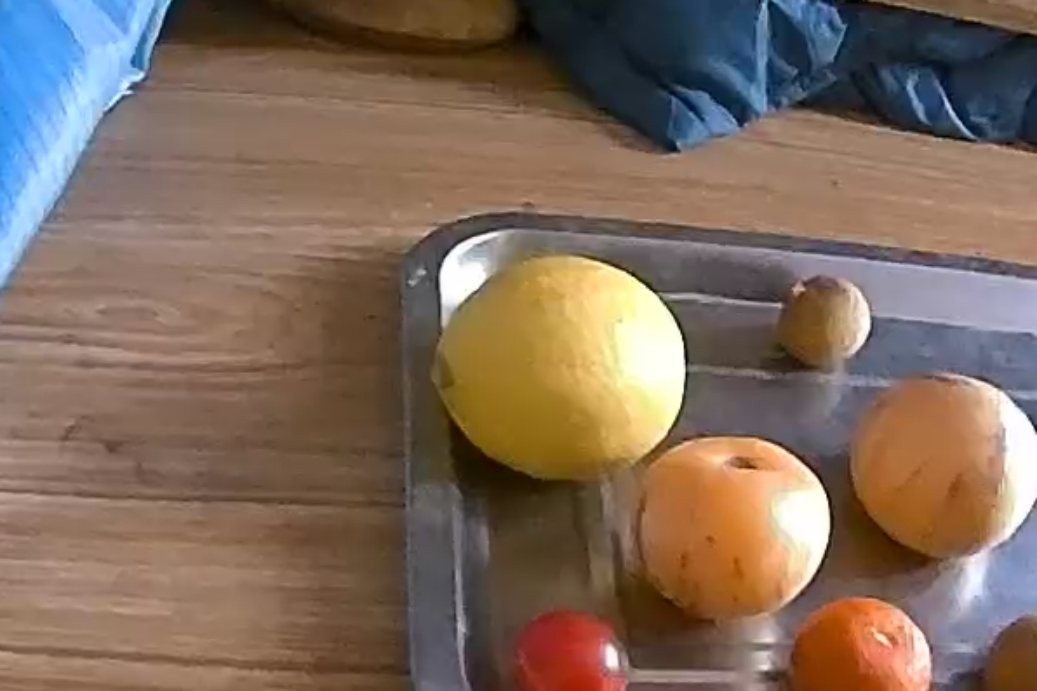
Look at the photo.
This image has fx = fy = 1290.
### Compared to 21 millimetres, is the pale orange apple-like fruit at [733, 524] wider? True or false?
True

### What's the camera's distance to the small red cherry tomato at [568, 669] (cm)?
About 27.9 centimetres

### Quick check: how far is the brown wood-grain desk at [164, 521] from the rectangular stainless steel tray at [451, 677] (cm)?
About 8.8 centimetres

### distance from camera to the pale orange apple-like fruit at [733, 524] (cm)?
About 29.1 centimetres

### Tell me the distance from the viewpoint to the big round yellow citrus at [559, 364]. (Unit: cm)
About 30.4 centimetres

